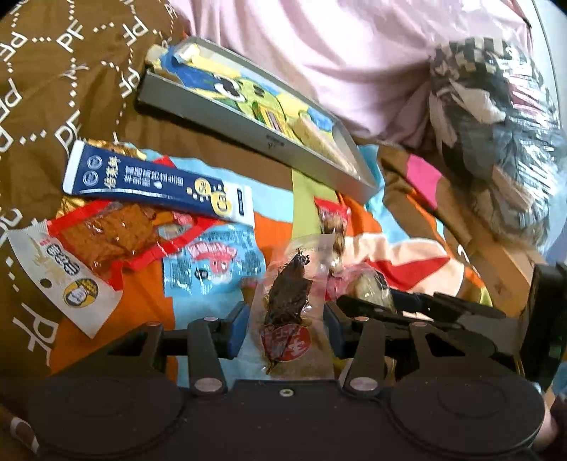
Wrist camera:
How far is the spot at pixel 109,284 from me, looking through this camera (inches)? Number only.
5.1
The spot at pixel 155,76 to the spot at pixel 288,146, how far (inches)? Number only.
6.8
Kindly provide the distance between the spot at pixel 109,284 and the spot at pixel 461,225. Report lengths in inches. Number only.
23.9
Compared with the spot at pixel 155,76, is the spot at pixel 315,222 farther from the camera?
yes
Estimate depth: the spot at pixel 288,146. Report lengths in inches. Number only.
11.7
Between the spot at pixel 204,70 and the spot at pixel 461,225, what's closest to the camera?
spot at pixel 204,70
